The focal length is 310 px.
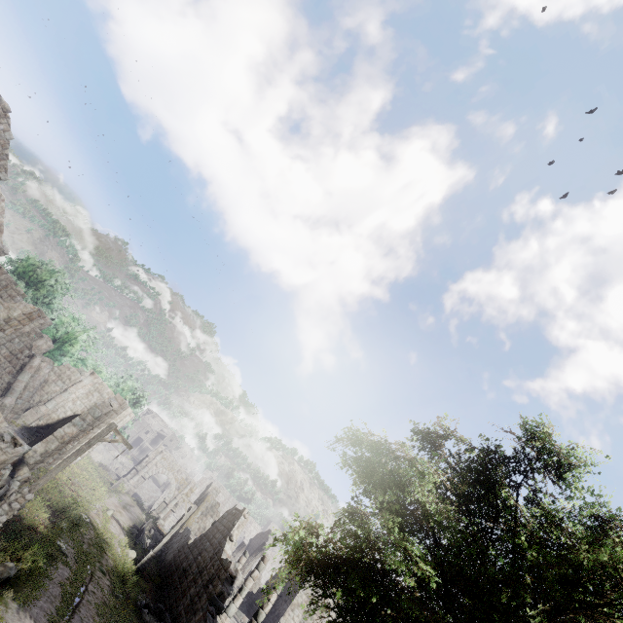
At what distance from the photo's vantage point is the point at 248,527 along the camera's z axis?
68.3 metres

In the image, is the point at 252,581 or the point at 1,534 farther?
the point at 252,581

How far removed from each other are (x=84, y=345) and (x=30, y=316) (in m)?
24.4

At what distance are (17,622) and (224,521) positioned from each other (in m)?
15.9

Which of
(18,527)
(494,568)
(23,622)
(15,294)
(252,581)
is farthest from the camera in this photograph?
(15,294)

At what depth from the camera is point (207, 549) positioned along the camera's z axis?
21.1 metres

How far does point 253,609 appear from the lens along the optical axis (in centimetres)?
2886

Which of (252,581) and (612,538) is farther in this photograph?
(252,581)

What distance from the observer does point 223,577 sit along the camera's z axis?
16.6 m

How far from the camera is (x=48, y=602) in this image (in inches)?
420

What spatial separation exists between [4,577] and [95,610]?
5058mm

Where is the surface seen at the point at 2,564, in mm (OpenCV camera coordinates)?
(-9992, 8166, 10070)

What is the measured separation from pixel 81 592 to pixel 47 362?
60.0 ft

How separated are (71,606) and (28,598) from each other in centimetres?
226

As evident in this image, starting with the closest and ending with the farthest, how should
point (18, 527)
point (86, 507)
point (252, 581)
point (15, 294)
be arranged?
point (18, 527)
point (252, 581)
point (86, 507)
point (15, 294)

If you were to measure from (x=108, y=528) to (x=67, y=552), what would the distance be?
366 inches

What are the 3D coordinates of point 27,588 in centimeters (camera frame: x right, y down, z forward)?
(-942, 920, 1034)

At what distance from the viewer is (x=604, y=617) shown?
5609 mm

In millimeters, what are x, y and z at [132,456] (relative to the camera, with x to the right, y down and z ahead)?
(-42183, 34138, 73562)

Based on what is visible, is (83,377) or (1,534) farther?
(83,377)

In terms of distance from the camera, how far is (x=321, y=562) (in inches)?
306

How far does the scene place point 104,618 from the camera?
41.9 feet

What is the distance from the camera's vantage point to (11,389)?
74.6ft
